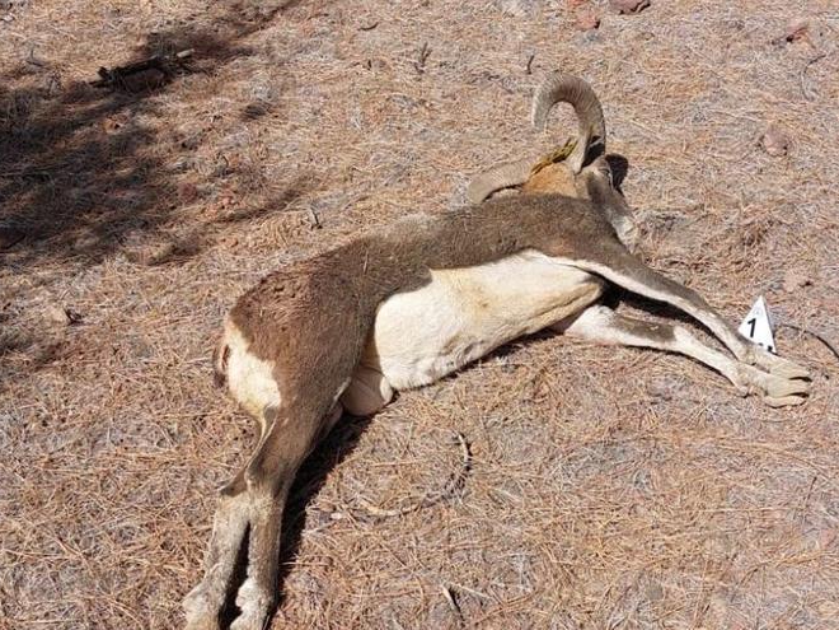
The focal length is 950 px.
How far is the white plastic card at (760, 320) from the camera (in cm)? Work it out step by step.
Endpoints: (759, 295), (775, 353)
Physical size ≈ 31.5 cm
Apparent size = √((775 - 759)² + (353 - 295)²) = 60 px
Depth = focal length × physical size / apparent size = 950 × 31.5 / 60 = 498.8 cm
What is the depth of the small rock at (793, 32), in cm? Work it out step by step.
Endpoints: (806, 18), (784, 43)
Physical size ≈ 25.0 cm
Apparent size = √((806 - 784)² + (43 - 18)²) = 33 px
Depth = focal length × physical size / apparent size = 950 × 25.0 / 33 = 719.7 cm
